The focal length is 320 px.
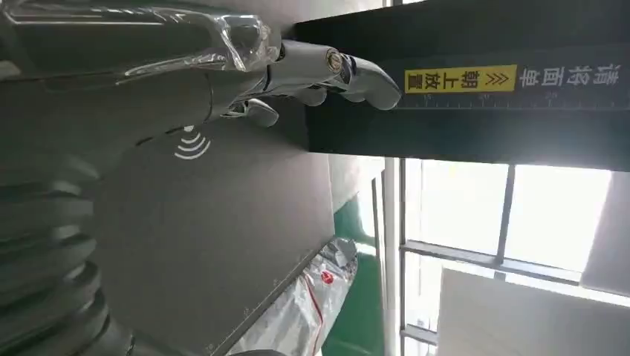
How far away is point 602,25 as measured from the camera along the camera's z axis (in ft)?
0.766

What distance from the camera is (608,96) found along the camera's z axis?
24.3 centimetres

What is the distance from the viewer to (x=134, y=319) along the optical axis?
0.209 metres

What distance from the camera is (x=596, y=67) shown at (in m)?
0.242

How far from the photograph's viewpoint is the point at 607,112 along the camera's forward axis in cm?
24.6

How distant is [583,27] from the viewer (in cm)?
23.8
